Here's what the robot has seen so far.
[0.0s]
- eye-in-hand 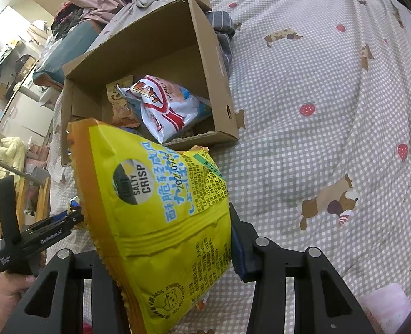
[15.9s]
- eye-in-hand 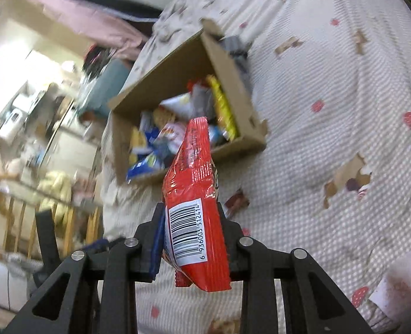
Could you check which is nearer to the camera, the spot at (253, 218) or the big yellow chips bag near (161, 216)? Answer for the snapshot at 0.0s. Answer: big yellow chips bag near (161, 216)
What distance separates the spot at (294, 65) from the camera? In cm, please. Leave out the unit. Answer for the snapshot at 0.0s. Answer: 21.7
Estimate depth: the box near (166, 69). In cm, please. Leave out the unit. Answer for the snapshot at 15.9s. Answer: 28.8
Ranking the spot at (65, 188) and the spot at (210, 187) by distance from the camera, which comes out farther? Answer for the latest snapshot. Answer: spot at (65, 188)
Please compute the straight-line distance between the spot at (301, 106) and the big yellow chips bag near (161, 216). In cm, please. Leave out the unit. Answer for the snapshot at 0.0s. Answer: 22.2
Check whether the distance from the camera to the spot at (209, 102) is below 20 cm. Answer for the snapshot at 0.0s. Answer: No.
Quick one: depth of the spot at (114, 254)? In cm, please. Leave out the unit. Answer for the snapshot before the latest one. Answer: 4.6
